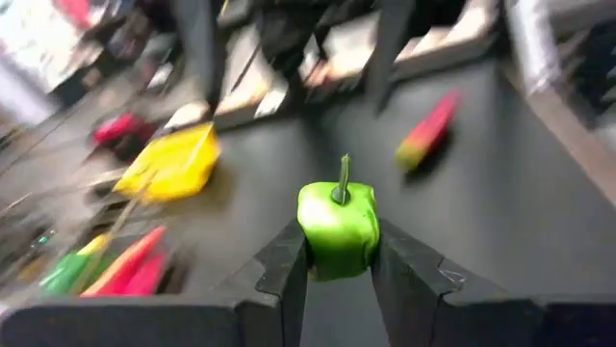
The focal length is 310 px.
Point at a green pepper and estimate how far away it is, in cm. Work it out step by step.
Location: (337, 205)
Endpoints: (331, 182), (348, 277)
Span in the image = sqrt((348 - 331)^2 + (277 - 182)^2) = 97 px
Physical span ≈ 3.0 cm
Distance from the camera = focal length * physical span / span in the image = 310 * 3.0 / 97 = 9.6 cm
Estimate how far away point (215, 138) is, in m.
0.65
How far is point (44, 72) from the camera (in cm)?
460.8
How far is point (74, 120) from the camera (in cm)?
462.0
